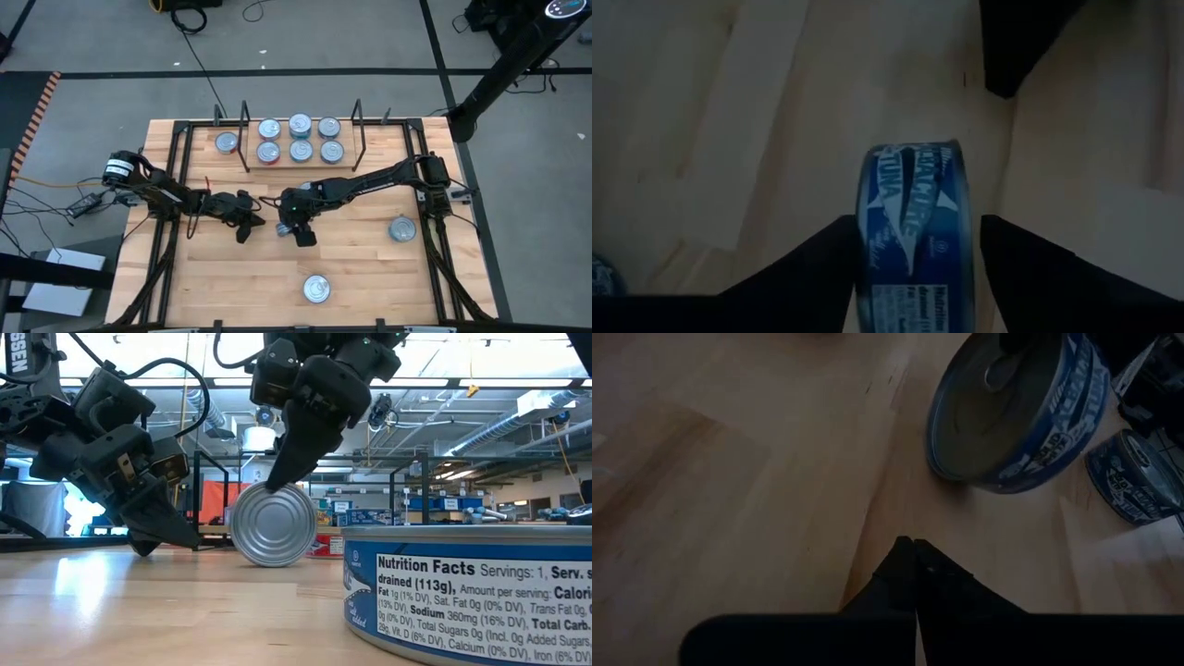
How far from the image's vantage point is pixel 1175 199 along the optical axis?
0.545 feet

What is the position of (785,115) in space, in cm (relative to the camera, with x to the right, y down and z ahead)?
(-6.1, -3.0, 19.7)

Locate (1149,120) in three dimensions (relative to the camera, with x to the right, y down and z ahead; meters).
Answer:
(0.142, -0.025, 0.177)

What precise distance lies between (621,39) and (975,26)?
0.763 feet

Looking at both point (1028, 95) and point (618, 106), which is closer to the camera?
point (1028, 95)

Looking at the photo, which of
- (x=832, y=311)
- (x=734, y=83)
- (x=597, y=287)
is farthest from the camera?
(x=734, y=83)

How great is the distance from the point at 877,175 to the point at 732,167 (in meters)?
0.127

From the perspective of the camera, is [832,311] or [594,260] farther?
[594,260]

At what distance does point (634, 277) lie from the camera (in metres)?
0.183

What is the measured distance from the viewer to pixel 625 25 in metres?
0.224

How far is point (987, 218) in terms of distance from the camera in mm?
102

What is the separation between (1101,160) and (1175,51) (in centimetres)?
7.8

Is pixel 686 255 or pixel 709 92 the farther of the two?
pixel 709 92

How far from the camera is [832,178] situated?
0.608 feet

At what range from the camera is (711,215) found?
7.35 inches

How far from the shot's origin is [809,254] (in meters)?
0.074

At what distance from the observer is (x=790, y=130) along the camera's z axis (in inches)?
7.66

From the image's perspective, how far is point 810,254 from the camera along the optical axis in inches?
2.91

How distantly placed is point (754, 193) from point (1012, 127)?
0.150 metres

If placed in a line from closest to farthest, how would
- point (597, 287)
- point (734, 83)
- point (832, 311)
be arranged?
point (832, 311)
point (597, 287)
point (734, 83)

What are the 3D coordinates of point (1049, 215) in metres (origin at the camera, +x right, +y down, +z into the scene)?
(0.084, 0.026, 0.170)

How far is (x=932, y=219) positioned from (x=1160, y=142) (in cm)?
15.9

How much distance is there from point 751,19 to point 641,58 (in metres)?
0.077
